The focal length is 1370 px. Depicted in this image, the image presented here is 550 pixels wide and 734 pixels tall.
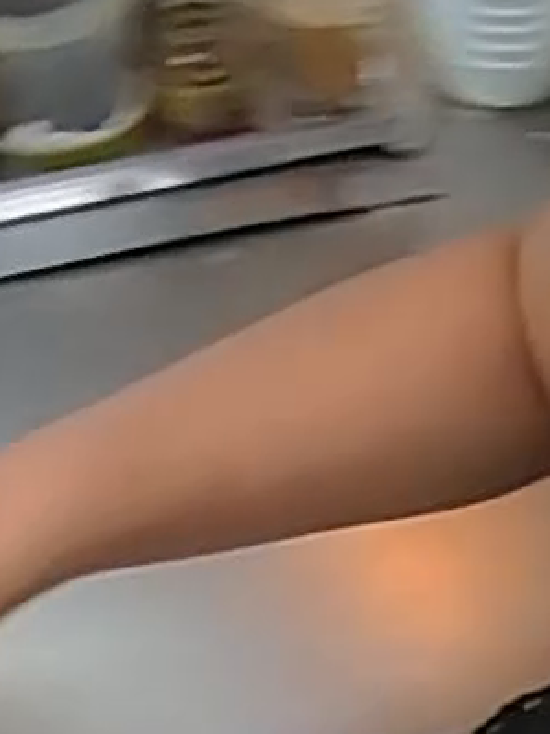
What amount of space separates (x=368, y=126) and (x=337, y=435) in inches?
17.14

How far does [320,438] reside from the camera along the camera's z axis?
41.0cm

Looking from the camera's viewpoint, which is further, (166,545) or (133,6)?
(133,6)

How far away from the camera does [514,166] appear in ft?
2.71

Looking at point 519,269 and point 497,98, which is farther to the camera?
point 497,98

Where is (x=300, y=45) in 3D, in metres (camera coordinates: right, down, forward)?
(0.016, -0.197, 0.822)

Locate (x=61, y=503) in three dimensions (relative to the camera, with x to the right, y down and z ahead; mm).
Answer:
(-59, 37, 384)

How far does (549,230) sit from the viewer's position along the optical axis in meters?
0.42

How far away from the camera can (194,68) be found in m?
0.80

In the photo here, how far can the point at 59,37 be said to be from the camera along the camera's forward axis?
770 millimetres

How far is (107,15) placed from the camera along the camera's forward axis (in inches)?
30.51

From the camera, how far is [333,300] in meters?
0.41

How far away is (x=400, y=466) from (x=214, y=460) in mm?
60

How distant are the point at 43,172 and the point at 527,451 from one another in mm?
447

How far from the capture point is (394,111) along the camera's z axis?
84.6 centimetres

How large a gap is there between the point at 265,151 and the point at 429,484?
0.41 metres

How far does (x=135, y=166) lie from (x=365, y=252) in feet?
0.48

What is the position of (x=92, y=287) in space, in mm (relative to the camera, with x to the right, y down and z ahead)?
(-105, -46, 787)

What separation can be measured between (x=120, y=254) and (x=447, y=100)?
0.23 meters

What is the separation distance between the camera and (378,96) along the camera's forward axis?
83.6 cm
